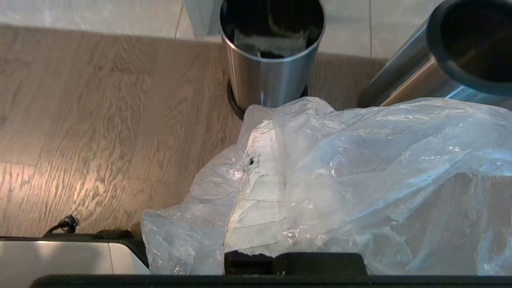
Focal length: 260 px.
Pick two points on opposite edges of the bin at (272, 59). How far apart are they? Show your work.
Actual size ~ 16.6 cm
Edge pixels: (228, 59), (314, 59)
Size in the image = 314 - 228 = 86 px
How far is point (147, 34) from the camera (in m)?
0.834
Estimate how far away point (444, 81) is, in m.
0.473
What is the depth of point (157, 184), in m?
0.702
